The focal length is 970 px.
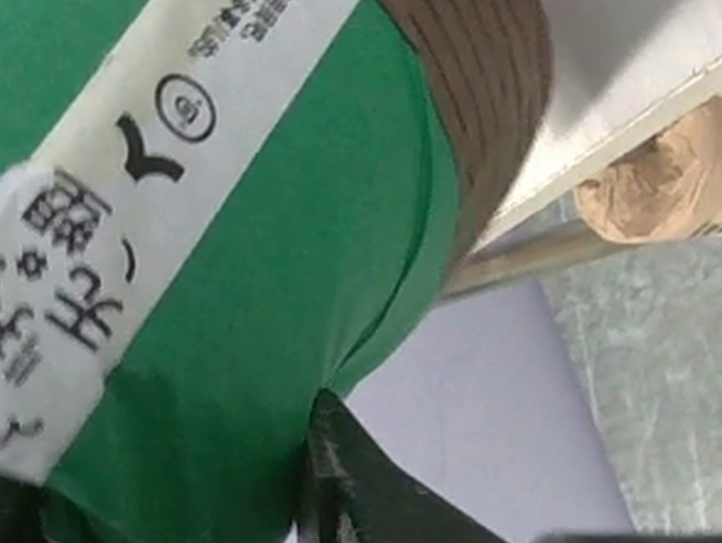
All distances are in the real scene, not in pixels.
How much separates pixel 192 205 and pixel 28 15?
0.093 ft

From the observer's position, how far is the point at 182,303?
0.354ft

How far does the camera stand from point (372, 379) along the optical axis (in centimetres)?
87.9

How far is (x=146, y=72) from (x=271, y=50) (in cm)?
1.7

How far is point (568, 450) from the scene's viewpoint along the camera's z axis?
912mm

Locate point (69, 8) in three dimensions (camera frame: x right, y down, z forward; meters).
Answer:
(-0.033, -0.030, 0.107)

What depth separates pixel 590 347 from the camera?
34.65 inches

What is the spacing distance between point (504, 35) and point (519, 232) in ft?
1.319

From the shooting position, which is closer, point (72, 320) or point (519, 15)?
point (72, 320)

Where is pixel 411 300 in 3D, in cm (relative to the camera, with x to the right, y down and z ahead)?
(0.7, 0.4, 14.4)

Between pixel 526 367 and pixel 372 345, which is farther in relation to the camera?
pixel 526 367

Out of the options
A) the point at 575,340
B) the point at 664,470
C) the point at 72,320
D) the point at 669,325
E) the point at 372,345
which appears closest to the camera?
the point at 72,320

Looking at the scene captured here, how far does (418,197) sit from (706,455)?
0.702 metres

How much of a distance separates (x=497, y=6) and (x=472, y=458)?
774 millimetres

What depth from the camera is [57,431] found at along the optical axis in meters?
0.099

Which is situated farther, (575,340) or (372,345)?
(575,340)

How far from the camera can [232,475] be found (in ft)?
0.369

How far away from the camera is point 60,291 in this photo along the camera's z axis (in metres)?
0.100

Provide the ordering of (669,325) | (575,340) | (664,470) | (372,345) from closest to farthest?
1. (372,345)
2. (669,325)
3. (664,470)
4. (575,340)

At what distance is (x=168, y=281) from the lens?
4.22 inches

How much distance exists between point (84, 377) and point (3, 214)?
19 millimetres

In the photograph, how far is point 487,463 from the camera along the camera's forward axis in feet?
2.916

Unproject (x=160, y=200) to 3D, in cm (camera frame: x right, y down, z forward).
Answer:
(-2.3, -0.8, 10.8)
